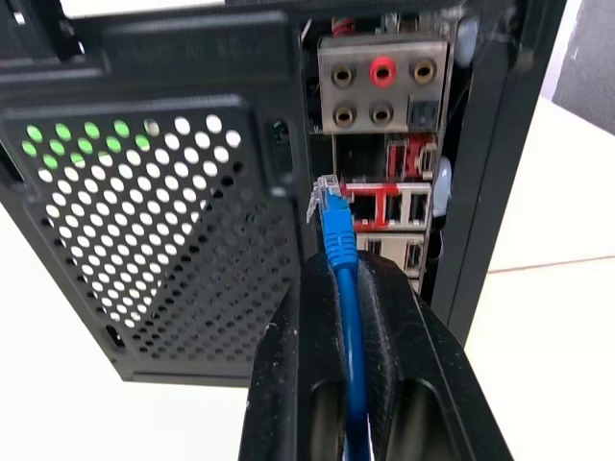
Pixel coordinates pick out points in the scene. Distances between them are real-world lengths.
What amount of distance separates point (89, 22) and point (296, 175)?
0.246ft

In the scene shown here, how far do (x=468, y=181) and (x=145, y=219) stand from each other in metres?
0.120

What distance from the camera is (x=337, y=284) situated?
0.258 ft

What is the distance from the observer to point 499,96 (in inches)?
4.41

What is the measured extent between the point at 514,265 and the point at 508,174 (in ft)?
0.574

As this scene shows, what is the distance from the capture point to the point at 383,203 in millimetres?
139

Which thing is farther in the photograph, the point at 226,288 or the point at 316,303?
the point at 226,288

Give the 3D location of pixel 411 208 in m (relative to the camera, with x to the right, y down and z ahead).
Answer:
(0.040, -0.008, 0.140)

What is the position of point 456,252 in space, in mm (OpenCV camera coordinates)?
(61, 9, 150)

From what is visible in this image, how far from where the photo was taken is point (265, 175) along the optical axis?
0.133 meters

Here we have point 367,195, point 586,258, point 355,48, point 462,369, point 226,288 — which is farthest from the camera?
point 586,258

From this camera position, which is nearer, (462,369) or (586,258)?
(462,369)

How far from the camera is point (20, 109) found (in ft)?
0.404

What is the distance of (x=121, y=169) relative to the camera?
134 millimetres

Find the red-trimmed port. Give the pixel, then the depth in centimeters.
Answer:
(368,205), 14.0 centimeters

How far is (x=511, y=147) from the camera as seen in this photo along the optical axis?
4.80 inches

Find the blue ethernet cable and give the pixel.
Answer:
[338,240]

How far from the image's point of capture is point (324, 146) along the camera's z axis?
4.97 inches

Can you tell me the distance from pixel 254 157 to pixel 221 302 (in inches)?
3.03
